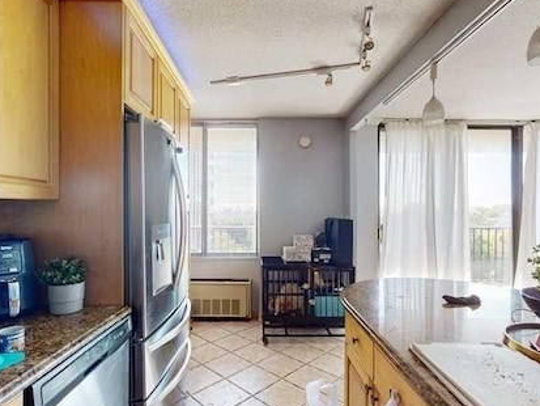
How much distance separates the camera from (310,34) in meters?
2.11

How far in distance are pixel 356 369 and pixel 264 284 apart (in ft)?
6.81

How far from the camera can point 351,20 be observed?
195 centimetres

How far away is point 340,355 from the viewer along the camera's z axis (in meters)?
3.08

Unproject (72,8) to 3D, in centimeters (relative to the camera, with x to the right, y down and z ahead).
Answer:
(-87, -86, 160)

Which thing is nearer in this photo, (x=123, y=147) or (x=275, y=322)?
(x=123, y=147)

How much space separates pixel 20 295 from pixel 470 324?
1687 millimetres

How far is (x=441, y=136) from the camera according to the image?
3.76 metres

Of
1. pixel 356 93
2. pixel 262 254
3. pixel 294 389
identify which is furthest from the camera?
pixel 262 254

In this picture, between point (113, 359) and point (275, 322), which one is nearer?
point (113, 359)

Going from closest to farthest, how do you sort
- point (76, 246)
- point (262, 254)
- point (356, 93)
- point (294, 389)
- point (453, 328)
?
point (453, 328) < point (76, 246) < point (294, 389) < point (356, 93) < point (262, 254)

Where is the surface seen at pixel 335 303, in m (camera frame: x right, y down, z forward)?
(0.64, 0.98, 3.53)

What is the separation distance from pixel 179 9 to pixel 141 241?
119 centimetres

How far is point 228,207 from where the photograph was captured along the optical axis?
4.19 metres

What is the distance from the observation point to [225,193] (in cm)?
419

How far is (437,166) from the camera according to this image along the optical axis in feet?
12.3

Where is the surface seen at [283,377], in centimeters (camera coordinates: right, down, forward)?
(9, 129, 266)

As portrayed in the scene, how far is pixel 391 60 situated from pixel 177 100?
152cm

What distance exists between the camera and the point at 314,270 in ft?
11.5

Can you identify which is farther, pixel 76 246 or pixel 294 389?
pixel 294 389

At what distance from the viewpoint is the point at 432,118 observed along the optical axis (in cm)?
205

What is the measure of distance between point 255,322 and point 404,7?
3.17 metres

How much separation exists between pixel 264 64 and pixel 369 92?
108 cm
